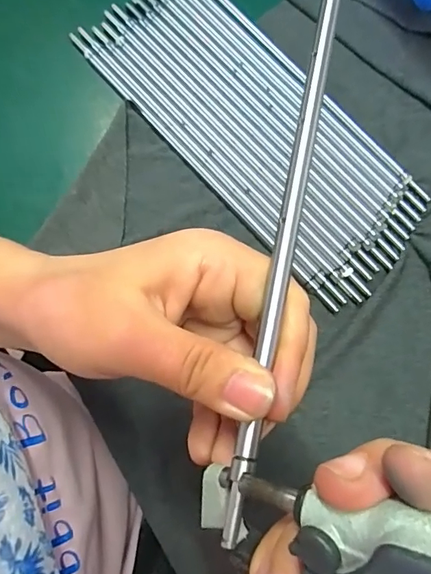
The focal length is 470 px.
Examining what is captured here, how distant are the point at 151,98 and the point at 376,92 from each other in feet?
0.561

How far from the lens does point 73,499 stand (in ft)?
0.939

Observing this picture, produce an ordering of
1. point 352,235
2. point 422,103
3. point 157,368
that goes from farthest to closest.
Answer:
point 422,103
point 352,235
point 157,368

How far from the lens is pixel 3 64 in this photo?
1.188ft

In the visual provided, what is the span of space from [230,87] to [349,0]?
125mm

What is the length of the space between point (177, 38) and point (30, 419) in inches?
11.34

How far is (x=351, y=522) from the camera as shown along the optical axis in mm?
114

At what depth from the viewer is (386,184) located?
0.319 meters

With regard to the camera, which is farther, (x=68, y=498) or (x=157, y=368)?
(x=68, y=498)

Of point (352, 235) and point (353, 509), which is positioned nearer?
point (353, 509)

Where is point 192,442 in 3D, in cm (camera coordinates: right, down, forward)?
(-0.7, 5.8, 17.5)

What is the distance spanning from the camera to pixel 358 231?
1.018 ft

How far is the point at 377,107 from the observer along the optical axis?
0.348 m

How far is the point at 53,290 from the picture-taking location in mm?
162

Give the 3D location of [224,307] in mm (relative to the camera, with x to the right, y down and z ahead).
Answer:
(4, 7, 169)

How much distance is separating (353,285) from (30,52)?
0.966 ft

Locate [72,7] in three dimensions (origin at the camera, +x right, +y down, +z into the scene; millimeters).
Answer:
(-108, -216, 375)

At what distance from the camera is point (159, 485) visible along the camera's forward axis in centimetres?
28.4

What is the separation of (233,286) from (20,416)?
18.0 centimetres

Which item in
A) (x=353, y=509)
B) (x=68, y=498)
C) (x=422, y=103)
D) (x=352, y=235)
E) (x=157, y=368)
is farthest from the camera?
(x=422, y=103)

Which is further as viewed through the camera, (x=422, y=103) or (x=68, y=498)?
(x=422, y=103)

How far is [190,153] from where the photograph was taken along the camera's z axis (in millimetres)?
339

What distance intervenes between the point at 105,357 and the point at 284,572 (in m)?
0.080
